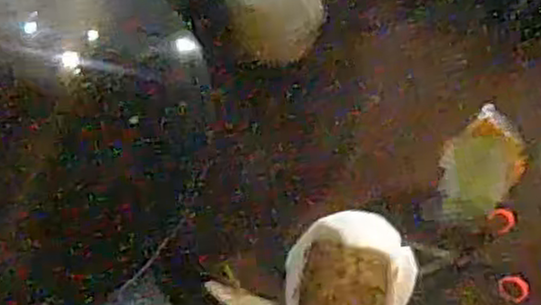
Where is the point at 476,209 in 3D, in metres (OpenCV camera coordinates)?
(0.254, 0.070, 0.890)

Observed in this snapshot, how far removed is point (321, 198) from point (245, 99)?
15.5cm

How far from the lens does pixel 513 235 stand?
34.39 inches

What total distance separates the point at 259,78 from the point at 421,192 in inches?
9.82

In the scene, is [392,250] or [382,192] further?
[382,192]

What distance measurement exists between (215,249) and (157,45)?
0.249 metres

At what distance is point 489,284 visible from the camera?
2.823 ft

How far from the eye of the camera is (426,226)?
0.891 metres

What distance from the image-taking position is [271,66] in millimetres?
905

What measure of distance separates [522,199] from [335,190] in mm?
227

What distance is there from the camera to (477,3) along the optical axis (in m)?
0.915

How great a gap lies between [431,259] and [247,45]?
1.138ft

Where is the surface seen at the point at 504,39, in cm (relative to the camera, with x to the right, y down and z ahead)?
(29.8, -14.4, 90.8)

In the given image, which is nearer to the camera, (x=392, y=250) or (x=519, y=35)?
(x=392, y=250)

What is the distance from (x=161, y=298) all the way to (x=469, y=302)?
36.1 centimetres

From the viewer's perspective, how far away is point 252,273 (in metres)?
0.833

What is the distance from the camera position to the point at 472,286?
863 millimetres

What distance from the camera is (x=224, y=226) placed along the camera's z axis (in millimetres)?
841

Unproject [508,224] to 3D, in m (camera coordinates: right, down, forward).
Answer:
(0.289, 0.087, 0.879)

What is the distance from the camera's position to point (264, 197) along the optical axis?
0.870 m
